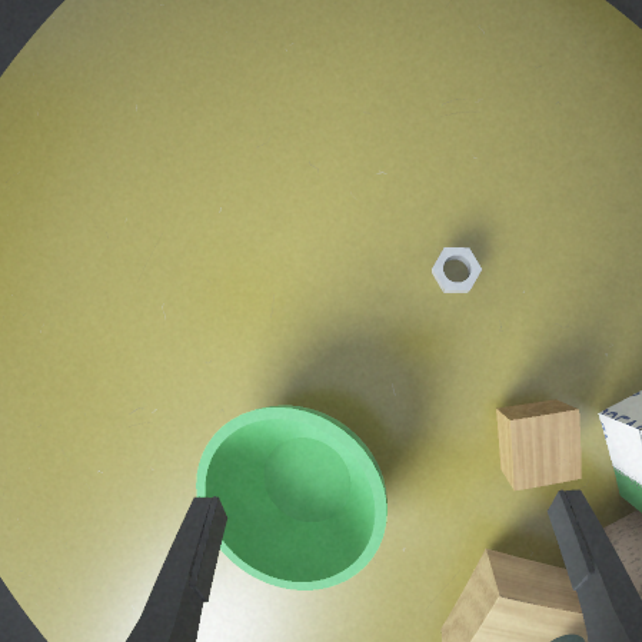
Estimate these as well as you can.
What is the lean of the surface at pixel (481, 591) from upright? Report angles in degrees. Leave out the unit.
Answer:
0
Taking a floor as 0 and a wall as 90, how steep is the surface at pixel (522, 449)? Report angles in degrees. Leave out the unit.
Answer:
0
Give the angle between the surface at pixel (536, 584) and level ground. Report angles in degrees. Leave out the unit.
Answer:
90
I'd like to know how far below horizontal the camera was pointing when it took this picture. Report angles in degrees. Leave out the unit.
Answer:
76
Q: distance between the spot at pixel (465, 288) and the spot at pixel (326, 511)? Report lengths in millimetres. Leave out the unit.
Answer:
126
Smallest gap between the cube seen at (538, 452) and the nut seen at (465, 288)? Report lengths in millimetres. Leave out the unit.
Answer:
55
